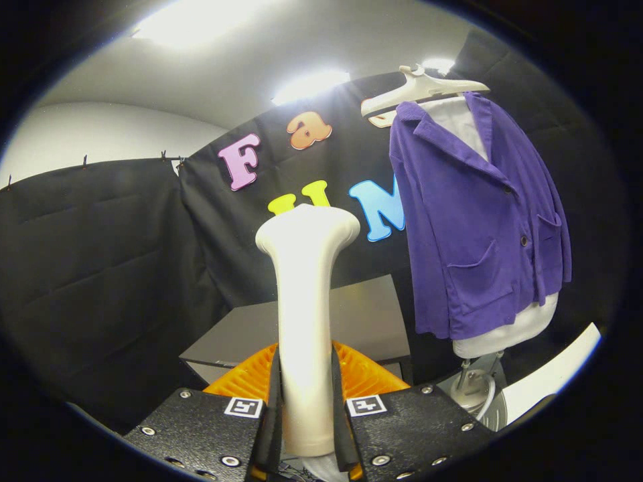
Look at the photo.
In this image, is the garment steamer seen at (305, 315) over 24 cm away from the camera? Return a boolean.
False
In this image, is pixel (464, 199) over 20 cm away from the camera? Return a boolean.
True
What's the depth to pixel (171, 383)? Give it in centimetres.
~64.9 cm
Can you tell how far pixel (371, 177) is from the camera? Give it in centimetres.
~99.4 cm
